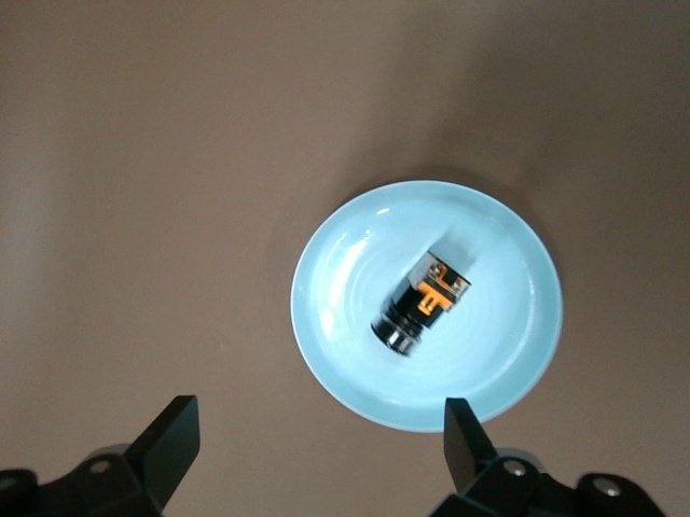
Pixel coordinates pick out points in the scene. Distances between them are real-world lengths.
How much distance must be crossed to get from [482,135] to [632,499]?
22.4cm

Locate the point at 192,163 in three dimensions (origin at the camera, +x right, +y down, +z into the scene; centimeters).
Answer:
(-11.5, -7.4, 30.8)

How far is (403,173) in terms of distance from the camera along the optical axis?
0.284 metres

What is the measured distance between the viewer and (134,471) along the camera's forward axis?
0.111 m

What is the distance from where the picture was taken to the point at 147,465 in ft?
0.376

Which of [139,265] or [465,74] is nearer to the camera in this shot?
[465,74]

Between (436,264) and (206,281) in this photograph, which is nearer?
(436,264)

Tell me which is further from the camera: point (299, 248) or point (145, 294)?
point (145, 294)

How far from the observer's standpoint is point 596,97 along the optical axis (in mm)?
253

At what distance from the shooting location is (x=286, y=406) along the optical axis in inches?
13.73

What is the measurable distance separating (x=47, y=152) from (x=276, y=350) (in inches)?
9.41

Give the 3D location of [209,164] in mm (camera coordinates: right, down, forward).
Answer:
(-102, -73, 306)

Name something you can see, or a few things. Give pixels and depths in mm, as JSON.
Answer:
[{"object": "plate", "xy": [346, 324], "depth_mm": 311}, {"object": "switch", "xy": [423, 306], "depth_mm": 260}]

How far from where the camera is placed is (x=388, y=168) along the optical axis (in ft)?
0.935

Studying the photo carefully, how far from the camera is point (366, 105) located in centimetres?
27.7

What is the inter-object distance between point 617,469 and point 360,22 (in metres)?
0.368

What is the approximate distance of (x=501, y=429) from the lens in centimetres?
32.0

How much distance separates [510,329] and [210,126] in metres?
0.256
